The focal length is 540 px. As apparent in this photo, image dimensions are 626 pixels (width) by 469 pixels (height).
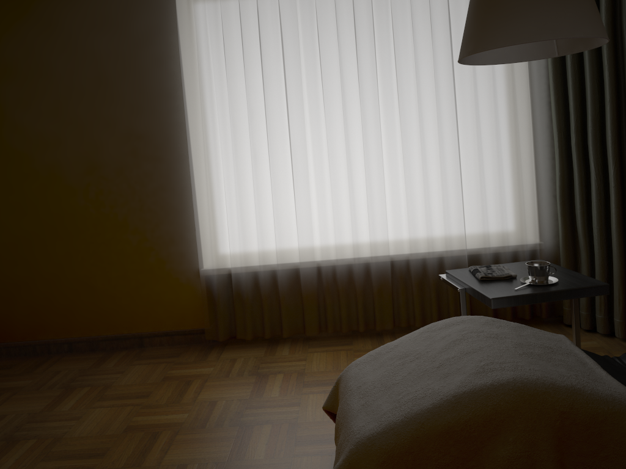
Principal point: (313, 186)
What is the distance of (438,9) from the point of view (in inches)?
124

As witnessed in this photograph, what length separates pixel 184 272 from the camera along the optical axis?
3.40 m

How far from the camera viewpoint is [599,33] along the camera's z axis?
61.4 inches

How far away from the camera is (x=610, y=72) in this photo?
2.78 m

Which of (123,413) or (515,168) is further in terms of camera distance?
(515,168)

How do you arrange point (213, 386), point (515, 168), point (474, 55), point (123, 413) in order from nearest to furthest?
1. point (474, 55)
2. point (123, 413)
3. point (213, 386)
4. point (515, 168)

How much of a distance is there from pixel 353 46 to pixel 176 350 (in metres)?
2.14

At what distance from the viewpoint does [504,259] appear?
126 inches

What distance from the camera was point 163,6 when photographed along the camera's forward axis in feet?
10.8

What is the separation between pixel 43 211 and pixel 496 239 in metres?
2.81

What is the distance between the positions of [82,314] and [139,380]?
0.79m

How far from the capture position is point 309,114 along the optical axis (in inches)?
127

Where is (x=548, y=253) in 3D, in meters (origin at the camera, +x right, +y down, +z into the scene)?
(1.39, 0.40, 3.20)

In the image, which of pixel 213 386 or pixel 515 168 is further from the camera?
pixel 515 168

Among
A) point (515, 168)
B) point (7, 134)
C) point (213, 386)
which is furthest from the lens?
point (7, 134)

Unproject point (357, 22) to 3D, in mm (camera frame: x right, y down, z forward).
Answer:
(262, -955, 3147)

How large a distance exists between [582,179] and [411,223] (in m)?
0.96

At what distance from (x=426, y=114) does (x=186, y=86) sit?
1.44 metres

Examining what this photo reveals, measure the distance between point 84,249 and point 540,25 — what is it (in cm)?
294

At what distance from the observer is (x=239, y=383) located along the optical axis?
278 centimetres

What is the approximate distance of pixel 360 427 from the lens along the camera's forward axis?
152 centimetres

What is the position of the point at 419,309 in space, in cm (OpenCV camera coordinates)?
(64, 74, 324)

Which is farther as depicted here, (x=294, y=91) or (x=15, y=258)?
(x=15, y=258)
